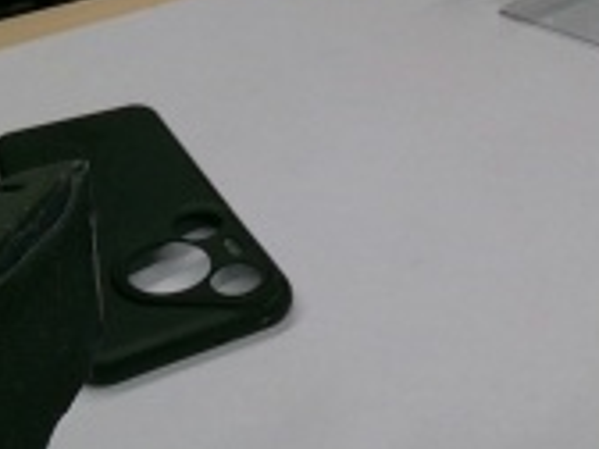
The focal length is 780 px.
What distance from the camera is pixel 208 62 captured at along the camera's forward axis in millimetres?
439

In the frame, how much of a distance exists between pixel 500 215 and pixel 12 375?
0.854 feet

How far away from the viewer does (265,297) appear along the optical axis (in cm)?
26.2

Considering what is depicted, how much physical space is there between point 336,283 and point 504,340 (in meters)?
0.063

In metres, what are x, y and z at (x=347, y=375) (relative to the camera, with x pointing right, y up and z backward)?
(0.015, -0.048, -0.245)

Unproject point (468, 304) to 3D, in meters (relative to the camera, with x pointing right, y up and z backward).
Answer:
(0.060, -0.028, -0.271)

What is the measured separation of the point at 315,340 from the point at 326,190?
90mm

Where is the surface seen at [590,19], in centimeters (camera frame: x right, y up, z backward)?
(17.1, 12.1, -44.4)

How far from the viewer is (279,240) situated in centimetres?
30.3

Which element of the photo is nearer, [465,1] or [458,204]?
[458,204]

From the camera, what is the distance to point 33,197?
88 millimetres

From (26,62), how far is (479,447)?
0.339 metres

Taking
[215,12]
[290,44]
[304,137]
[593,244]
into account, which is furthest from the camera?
[215,12]

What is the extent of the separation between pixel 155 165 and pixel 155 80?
104 mm

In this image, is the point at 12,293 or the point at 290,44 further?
the point at 290,44

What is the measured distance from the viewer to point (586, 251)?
293 millimetres

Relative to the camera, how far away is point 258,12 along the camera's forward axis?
0.497m

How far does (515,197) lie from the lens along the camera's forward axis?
1.062ft

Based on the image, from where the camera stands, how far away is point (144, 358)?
0.246 metres

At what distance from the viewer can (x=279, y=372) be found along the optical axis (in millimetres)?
247

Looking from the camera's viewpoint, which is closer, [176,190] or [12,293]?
[12,293]

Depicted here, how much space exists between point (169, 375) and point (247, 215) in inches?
3.50

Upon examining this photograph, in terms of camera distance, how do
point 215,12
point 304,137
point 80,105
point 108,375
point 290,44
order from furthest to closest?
point 215,12, point 290,44, point 80,105, point 304,137, point 108,375
